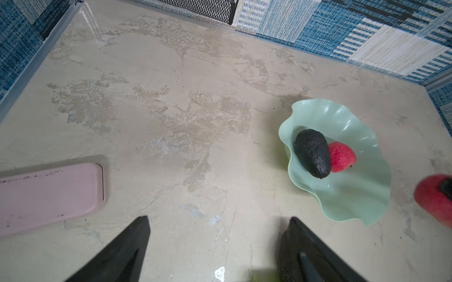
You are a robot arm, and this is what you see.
Prompt: Along the camera's depth axis, is the pink tray at pixel (46, 197) closer or farther than the mint-green fruit bowl at pixel (352, 193)?
Response: closer

Prompt: Is the avocado positioned to the right of the end effector? Reply YES or NO.
Response: YES.

Prompt: The pink tray at pixel (46, 197) is where the mint-green fruit bowl at pixel (352, 193) has to end up. Which way does it move, left or right?
Response: left

Prompt: Tell me whether the avocado has to head closer to the camera or farther from the camera to reach the pink tray at pixel (46, 197).
Response: closer

Prompt: can you tell me if the mint-green fruit bowl at pixel (352, 193) is down or up from the avocado in the picture?
Response: down

